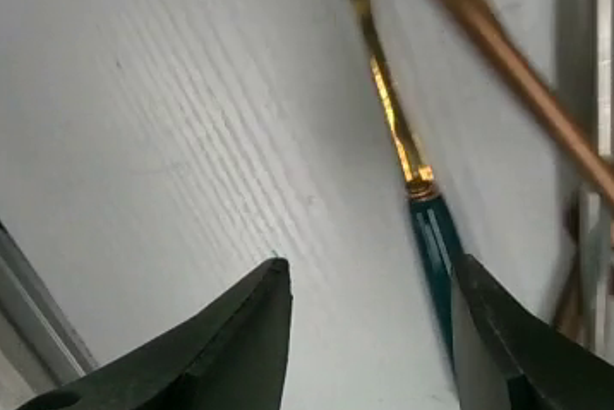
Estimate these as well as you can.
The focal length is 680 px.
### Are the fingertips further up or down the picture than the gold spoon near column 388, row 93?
down

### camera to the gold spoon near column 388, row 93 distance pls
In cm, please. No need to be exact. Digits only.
17

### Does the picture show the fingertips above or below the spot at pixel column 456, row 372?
above

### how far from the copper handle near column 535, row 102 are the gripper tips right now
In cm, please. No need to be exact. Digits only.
6

